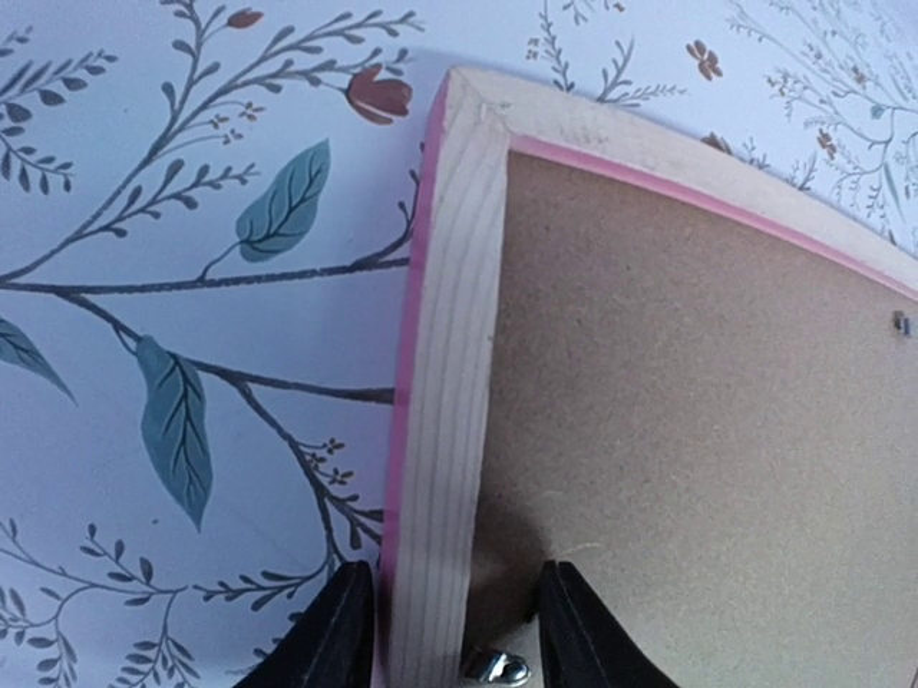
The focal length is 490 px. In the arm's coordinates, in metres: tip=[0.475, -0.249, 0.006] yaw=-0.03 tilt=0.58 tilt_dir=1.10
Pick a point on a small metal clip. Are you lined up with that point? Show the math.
Small metal clip: pixel (492, 667)
Spot straight below the gripper: (456, 584)
Offset right in the picture ~ 0.010 m
Offset up in the picture ~ -0.025 m
Picture right, in the arm's axes = (cos(yaw), sin(yaw)) = (cos(-0.03), sin(-0.03)) = (1.000, -0.030)
Picture up, in the arm's axes = (-sin(yaw), cos(yaw)) = (0.030, 1.000)
Move = offset right * picture right + offset up * picture up = 0.010 * (1.000, -0.030) + (-0.025) * (0.030, 1.000) = (0.009, -0.025) m
Target = tip + move = (0.475, -0.249) + (0.009, -0.025) = (0.484, -0.274) m
Distance to move = sqrt(0.009**2 + (-0.025)**2) = 0.027 m
Lined up (within 0.02 m)? 0.027 >= 0.02, so no
